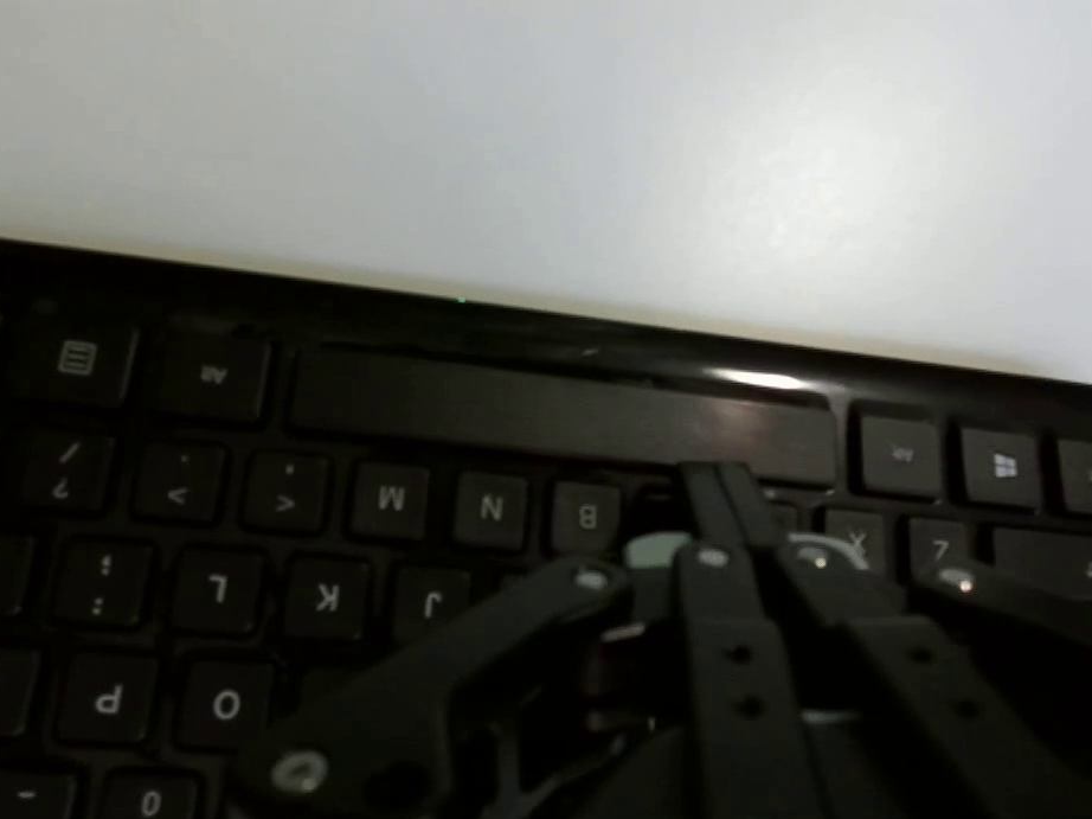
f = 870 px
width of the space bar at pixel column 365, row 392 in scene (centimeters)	1.6
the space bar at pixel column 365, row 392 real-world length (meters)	0.110
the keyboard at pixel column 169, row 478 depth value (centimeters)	15.7
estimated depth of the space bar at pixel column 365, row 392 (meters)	0.167
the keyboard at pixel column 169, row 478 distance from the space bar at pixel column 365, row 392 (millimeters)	38
